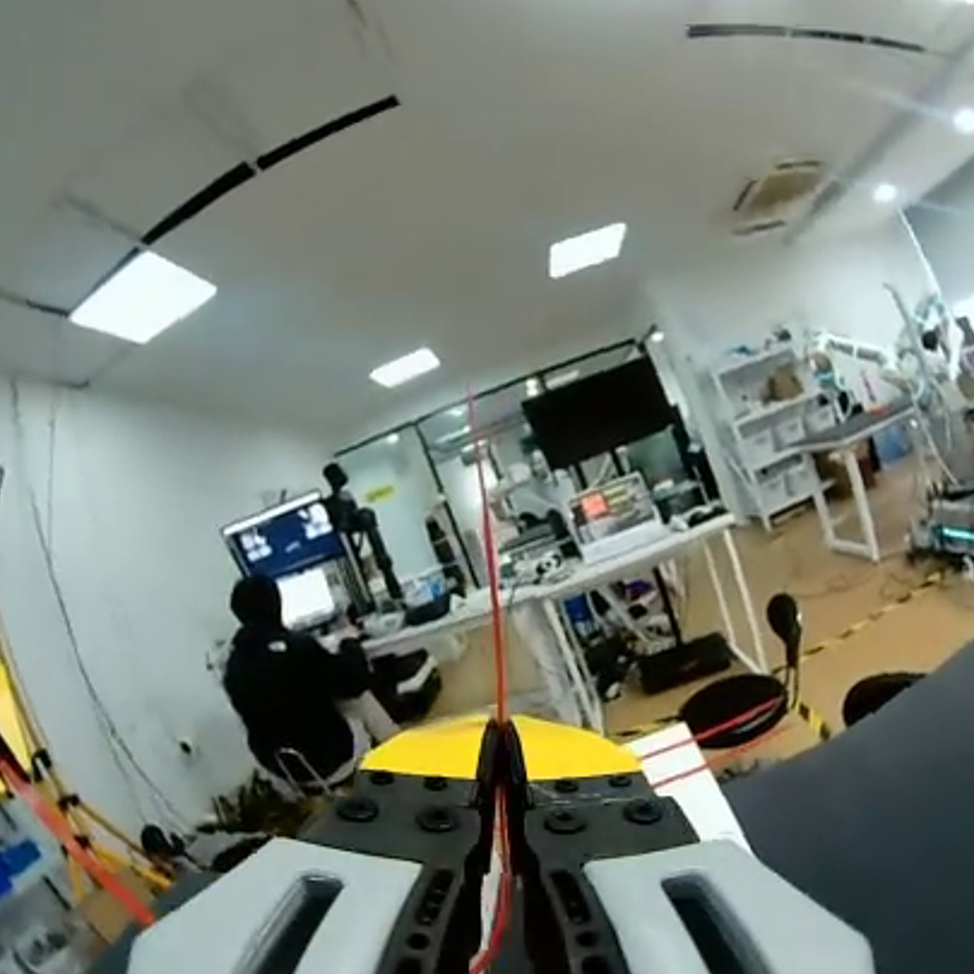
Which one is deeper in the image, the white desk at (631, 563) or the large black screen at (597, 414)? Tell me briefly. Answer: The more distant is the large black screen.
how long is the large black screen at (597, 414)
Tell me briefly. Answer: 58.4 centimeters, roughly.
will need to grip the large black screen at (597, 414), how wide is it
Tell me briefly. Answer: 31.8 centimeters wide.
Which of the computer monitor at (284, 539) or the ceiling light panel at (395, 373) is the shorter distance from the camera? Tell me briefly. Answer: The computer monitor is in front.
